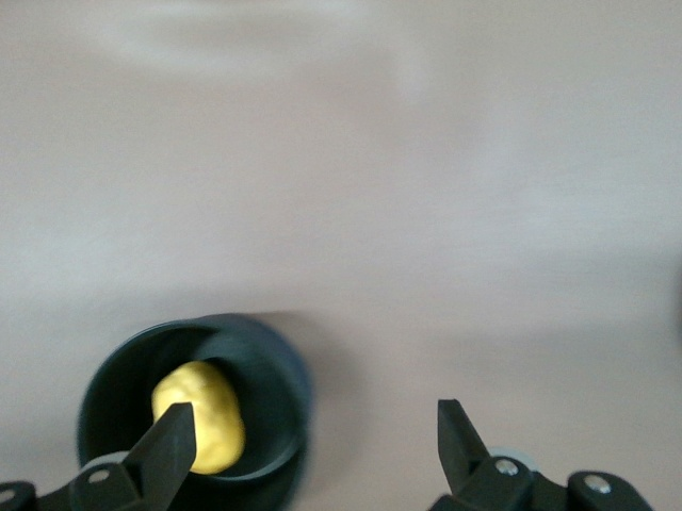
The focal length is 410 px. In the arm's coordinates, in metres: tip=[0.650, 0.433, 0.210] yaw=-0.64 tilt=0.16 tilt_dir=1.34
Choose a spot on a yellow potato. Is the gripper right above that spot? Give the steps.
Yellow potato: at (197, 383)
Spot straight below the gripper: (344, 329)
Gap right in the image ≈ -0.115 m
Gap up in the image ≈ -0.036 m
Image right, in the arm's axes = (cos(yaw), sin(yaw)) = (cos(-0.64), sin(-0.64)) = (0.802, -0.597)
Image up, in the arm's axes = (-sin(yaw), cos(yaw)) = (0.597, 0.802)
Move = gap right · image right + gap up · image up = -0.115 · (0.802, -0.597) + (-0.036) · (0.597, 0.802) = (-0.114, 0.040) m
New position = tip + move = (0.650, 0.433) + (-0.114, 0.040) = (0.536, 0.473) m
Length of the move = √((-0.114)² + 0.040²) = 0.121 m
Lined up (within 0.02 m)? 0.121 ≥ 0.02, so no
